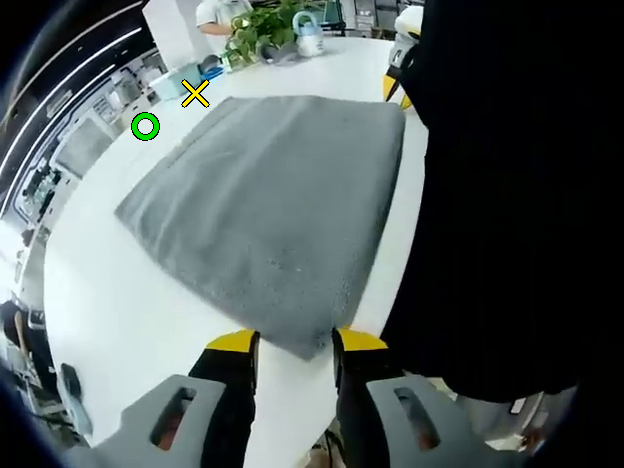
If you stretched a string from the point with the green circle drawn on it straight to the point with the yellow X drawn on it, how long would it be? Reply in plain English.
The straight-line distance between the point with the green circle drawn on it and the point with the yellow X drawn on it is 22.2 centimetres.
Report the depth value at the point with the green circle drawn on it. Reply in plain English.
In this image, the depth of the point with the green circle drawn on it is roughly 49.4 centimetres.
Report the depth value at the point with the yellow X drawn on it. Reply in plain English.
From the viewpoint of this photo, the point with the yellow X drawn on it is 54.9 centimetres away.
